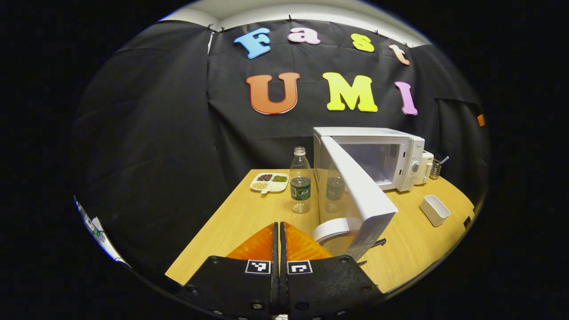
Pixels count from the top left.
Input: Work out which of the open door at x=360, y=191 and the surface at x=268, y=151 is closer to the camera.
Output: The open door at x=360, y=191 is the nearer one.
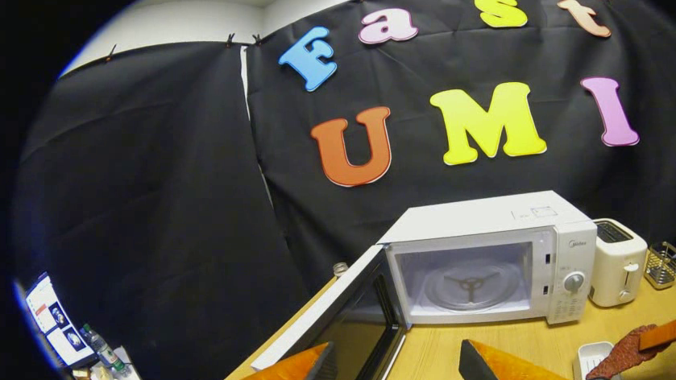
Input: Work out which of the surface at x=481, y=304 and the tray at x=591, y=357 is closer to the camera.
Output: The tray at x=591, y=357 is the nearer one.
